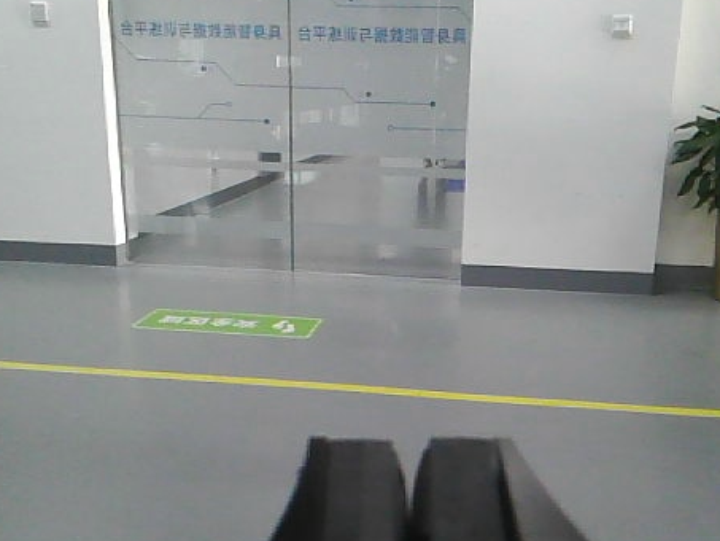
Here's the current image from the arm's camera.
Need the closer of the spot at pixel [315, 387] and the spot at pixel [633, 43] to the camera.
spot at pixel [315, 387]
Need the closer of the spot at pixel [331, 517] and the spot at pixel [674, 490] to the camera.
spot at pixel [331, 517]
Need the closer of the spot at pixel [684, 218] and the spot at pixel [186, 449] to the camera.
spot at pixel [186, 449]
